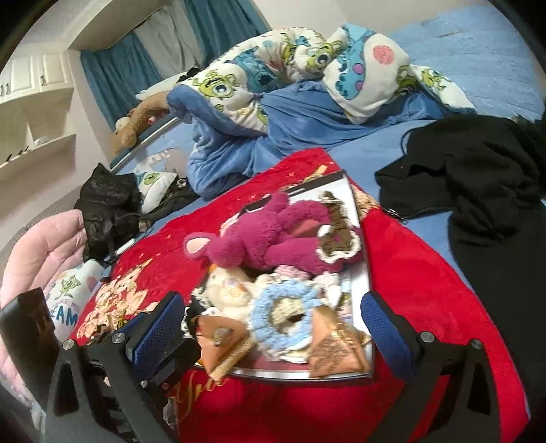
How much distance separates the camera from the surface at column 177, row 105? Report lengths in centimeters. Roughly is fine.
69 centimeters
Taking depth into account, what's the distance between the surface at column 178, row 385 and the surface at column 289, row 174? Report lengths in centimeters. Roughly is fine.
54 centimeters
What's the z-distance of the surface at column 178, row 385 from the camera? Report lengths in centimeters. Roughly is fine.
17 centimeters
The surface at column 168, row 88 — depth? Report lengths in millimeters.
985 millimeters
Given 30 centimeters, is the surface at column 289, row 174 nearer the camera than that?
no
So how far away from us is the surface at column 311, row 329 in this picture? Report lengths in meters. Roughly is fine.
0.14 meters
